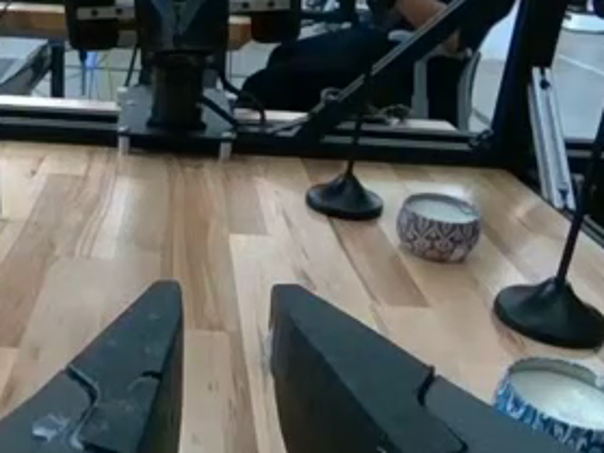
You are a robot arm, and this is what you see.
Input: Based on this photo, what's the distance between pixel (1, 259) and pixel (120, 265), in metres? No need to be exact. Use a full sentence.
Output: Measured in 3D, the distance from pixel (1, 259) to pixel (120, 265) is 0.08 metres.
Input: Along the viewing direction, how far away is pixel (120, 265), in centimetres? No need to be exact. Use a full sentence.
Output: The distance between the lens and pixel (120, 265) is 47 centimetres.
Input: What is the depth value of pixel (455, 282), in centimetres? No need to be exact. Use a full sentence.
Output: In this image, the depth of pixel (455, 282) is roughly 52 centimetres.
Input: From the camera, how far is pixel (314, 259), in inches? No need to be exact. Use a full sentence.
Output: The estimated depth of pixel (314, 259) from the camera is 20 inches.
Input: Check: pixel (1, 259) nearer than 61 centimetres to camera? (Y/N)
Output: Y
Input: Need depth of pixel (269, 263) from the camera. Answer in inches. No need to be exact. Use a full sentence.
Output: Pixel (269, 263) appears at a camera distance of 20 inches.
